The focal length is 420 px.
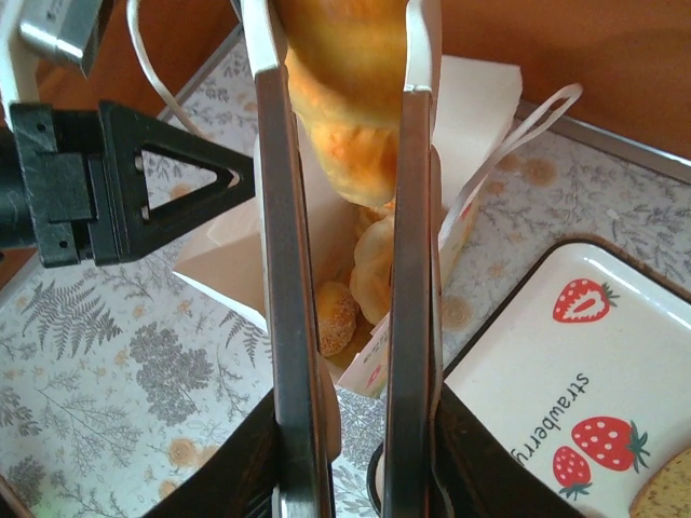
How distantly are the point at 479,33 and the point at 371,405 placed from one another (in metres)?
0.464

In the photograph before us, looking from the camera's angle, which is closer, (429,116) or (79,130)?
(429,116)

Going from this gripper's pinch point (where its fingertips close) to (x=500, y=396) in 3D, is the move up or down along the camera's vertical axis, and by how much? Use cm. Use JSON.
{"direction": "down", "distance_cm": 10.1}

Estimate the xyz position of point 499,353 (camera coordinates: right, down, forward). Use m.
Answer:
(0.157, 0.093, 0.432)

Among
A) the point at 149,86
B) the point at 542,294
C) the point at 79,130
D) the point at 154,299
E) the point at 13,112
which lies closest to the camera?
the point at 13,112

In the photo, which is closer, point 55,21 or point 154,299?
point 55,21

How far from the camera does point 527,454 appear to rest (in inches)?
15.57

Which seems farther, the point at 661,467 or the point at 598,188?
the point at 598,188

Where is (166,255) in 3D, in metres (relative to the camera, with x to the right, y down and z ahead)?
(-0.236, -0.010, 0.548)

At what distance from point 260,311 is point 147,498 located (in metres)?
0.360

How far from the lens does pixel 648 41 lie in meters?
0.417

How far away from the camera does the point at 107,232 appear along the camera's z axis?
0.176m

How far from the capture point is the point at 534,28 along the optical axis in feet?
1.552

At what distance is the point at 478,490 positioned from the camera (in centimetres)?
6.0

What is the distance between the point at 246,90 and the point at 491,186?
0.385m

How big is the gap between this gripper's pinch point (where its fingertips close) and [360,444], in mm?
365

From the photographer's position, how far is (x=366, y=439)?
0.428 metres

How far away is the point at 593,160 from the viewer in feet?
1.624

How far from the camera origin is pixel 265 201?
0.292 ft

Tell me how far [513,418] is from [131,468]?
410 millimetres

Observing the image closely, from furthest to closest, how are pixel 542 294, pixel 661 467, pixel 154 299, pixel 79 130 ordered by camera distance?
pixel 154 299 → pixel 542 294 → pixel 661 467 → pixel 79 130

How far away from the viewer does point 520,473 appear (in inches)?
2.36

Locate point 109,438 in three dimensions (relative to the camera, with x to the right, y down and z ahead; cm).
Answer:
(-27.1, 20.0, 47.4)

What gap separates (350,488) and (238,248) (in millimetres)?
289

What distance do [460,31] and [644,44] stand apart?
0.206 m

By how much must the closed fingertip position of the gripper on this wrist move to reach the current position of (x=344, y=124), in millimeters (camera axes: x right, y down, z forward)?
(-3, -79, 46)

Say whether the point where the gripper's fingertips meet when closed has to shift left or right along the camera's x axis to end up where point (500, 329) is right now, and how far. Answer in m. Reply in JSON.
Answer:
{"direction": "right", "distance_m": 0.159}
